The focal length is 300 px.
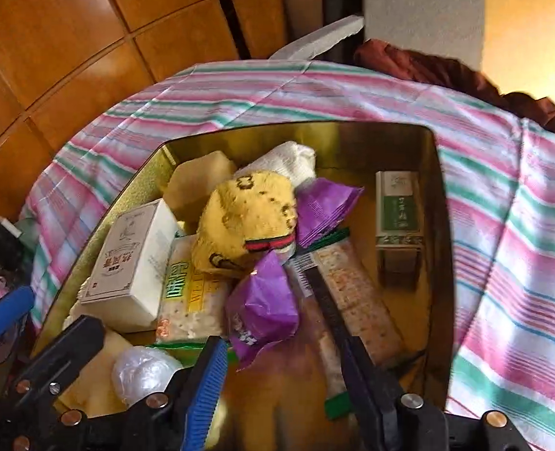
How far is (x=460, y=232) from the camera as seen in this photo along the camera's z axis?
0.195 m

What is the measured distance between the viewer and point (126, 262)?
0.623 ft

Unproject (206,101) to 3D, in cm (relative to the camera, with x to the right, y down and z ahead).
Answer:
(-12.4, -22.0, 48.5)

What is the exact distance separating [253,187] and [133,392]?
0.463 ft

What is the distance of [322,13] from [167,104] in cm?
75.0

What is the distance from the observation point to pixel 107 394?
0.143m

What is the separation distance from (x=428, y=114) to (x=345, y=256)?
9.08 inches

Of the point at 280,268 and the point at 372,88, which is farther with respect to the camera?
the point at 372,88

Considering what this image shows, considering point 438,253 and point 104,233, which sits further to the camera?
point 104,233

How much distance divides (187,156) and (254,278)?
20.1 cm

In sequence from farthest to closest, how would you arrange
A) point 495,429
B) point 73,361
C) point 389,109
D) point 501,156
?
point 389,109, point 501,156, point 73,361, point 495,429

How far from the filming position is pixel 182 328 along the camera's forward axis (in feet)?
0.585

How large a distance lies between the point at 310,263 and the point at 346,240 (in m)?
0.032

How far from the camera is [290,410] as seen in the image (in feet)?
0.499

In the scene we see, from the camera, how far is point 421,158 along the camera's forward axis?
22.5cm

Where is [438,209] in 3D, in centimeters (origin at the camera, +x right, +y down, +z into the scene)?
(10.0, -1.2, 16.7)

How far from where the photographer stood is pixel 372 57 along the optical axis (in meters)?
0.425

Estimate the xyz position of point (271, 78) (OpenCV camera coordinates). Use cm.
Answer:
(-1.2, -25.5, 47.1)

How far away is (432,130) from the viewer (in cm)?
19.9

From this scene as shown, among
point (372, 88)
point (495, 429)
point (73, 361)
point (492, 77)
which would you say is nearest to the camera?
point (495, 429)

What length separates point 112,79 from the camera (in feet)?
2.354

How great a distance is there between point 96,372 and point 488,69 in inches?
38.97

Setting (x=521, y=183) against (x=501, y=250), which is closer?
(x=501, y=250)
